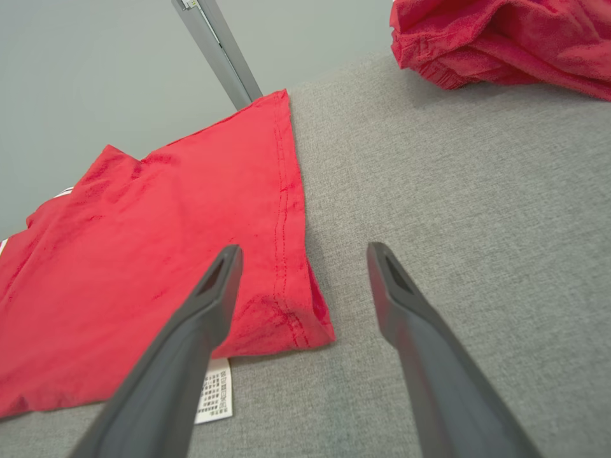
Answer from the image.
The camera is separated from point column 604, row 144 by 16.0 centimeters.
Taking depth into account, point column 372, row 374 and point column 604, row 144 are 16.6 centimeters apart.
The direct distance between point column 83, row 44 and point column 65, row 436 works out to 68.7 centimeters.
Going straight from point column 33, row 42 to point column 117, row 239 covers 59.0 centimeters.
